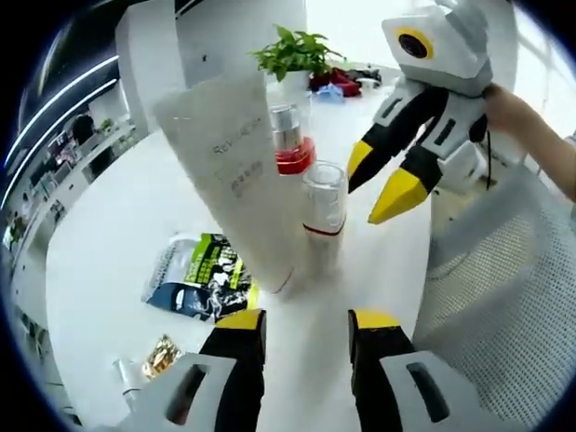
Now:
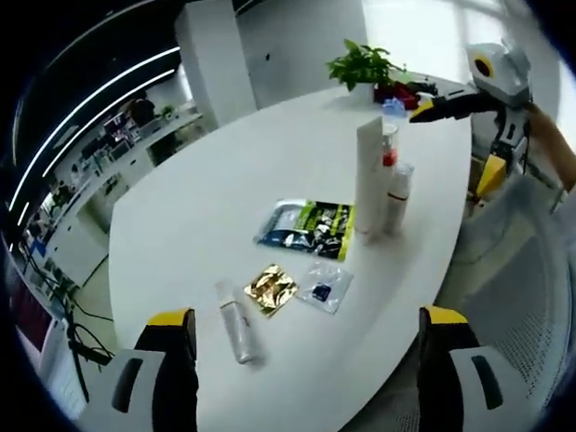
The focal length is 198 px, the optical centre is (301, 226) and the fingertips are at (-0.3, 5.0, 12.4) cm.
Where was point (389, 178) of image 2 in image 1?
[297, 196]
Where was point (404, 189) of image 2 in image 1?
[332, 214]
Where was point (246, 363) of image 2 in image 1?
out of view
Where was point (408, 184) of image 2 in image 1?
[342, 205]
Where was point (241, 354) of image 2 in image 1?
out of view
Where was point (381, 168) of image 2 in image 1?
[275, 177]
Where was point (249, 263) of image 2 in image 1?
[142, 332]
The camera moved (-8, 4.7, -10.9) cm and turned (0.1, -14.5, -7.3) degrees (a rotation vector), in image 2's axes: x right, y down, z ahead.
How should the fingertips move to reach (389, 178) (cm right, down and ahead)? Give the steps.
Same point in image 1: (297, 196)
Lens distortion: too large to triangulate
Depth ~ 23.2 cm
Right of the camera ~ 11.4 cm
Down from the camera ~ -6.3 cm
Offset = (right, down, depth) - fingertips = (11.4, -6.3, 23.2) - (-0.3, 5.0, 12.4) = (11.7, -11.3, 10.8) cm
If I closed now, would that point be between the fingertips? no
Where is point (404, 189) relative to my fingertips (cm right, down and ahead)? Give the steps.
Same point in image 1: (332, 214)
Lens distortion: too large to triangulate
Depth ~ 22.7 cm
Right of the camera ~ 13.3 cm
Down from the camera ~ -4.8 cm
Offset = (right, down, depth) - fingertips = (13.3, -4.8, 22.7) - (-0.3, 5.0, 12.4) = (13.6, -9.8, 10.3) cm
If I closed now, would that point be between the fingertips? no
